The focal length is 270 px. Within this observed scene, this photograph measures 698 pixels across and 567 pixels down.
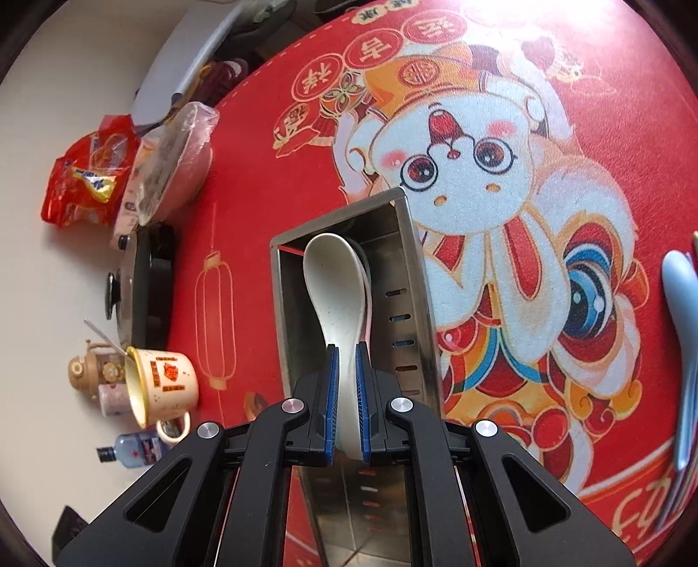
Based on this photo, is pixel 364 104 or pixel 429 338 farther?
pixel 364 104

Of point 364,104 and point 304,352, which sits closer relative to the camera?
point 304,352

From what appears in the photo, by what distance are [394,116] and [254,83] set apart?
28.6 centimetres

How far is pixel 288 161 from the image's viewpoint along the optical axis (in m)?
0.237

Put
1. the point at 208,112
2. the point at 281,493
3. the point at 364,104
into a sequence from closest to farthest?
the point at 281,493
the point at 364,104
the point at 208,112

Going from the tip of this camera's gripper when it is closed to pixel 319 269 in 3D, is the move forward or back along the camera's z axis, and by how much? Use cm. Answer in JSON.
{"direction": "forward", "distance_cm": 2.9}

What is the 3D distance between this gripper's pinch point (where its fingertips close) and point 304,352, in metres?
0.050

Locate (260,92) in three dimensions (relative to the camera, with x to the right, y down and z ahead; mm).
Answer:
(-118, -277, 291)

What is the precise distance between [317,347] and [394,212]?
10.2cm

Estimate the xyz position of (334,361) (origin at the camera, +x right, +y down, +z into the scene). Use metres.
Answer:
(-0.004, 0.029, 0.107)

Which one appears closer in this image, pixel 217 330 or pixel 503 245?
pixel 503 245

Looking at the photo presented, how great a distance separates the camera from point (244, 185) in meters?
0.273

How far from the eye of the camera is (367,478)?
0.534ft

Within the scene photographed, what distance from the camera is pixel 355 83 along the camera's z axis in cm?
20.3

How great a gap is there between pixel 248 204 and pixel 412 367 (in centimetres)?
22.4

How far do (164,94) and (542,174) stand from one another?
0.814m

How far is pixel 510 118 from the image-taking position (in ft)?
0.425

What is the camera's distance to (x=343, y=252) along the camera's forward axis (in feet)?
0.487

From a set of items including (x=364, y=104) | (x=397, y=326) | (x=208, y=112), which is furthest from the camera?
(x=208, y=112)

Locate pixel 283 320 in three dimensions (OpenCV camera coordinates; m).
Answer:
(-0.038, 0.019, 0.164)

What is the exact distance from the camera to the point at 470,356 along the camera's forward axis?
139 mm

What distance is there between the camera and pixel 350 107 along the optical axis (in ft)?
0.664

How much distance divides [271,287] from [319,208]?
0.261 feet

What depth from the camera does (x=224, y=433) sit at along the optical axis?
6.4 centimetres

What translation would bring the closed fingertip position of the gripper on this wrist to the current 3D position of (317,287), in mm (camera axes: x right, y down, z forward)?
(-17, -38, 31)

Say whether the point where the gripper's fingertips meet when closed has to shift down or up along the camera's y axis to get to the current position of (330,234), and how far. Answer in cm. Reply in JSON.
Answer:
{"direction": "up", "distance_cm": 6.7}

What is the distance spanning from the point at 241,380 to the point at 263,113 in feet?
1.033
